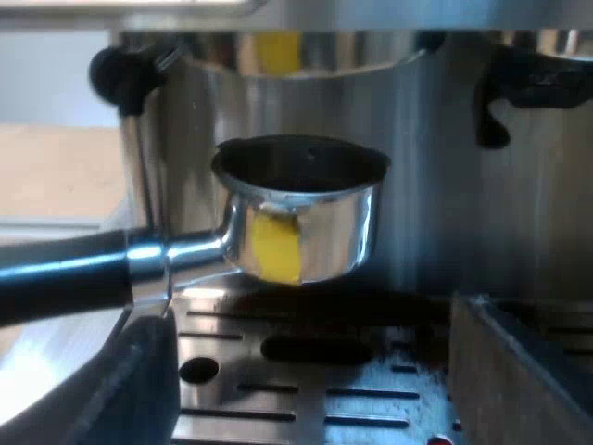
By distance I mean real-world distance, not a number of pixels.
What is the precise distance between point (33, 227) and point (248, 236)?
330 millimetres

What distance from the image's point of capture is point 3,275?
176 mm

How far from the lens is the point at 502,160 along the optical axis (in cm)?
27.6

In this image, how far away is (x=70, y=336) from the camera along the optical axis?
0.32 m

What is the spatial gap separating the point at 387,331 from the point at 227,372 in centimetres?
8.6

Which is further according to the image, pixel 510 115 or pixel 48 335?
pixel 48 335

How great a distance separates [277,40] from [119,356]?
0.11 meters

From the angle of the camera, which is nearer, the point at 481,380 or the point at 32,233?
the point at 481,380

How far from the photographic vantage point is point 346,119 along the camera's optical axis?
274mm

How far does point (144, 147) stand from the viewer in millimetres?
279

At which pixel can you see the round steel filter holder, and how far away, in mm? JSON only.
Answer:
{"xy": [301, 218], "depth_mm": 180}

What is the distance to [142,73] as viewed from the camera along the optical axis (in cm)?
26.3

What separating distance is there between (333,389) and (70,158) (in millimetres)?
487

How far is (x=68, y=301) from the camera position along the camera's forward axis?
0.602ft

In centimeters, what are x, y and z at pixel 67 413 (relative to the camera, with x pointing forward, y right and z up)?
(7.4, -3.1, -2.3)

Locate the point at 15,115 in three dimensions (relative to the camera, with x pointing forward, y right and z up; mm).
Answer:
(657, -333, 135)

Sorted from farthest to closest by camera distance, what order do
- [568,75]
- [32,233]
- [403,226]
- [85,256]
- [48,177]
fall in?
[48,177], [32,233], [403,226], [568,75], [85,256]

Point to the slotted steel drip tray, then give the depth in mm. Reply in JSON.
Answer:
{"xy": [371, 399], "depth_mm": 261}

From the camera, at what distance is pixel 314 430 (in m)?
0.25
